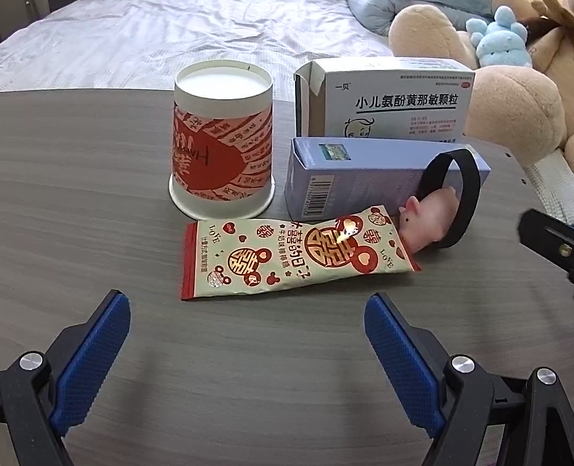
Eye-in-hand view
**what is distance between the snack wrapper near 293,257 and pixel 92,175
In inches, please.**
6.2in

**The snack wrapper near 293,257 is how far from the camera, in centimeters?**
17.3cm

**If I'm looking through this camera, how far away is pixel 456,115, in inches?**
8.7in

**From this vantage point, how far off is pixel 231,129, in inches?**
6.1in

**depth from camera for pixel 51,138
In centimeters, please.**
22.6cm

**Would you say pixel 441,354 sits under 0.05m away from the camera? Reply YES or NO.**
NO

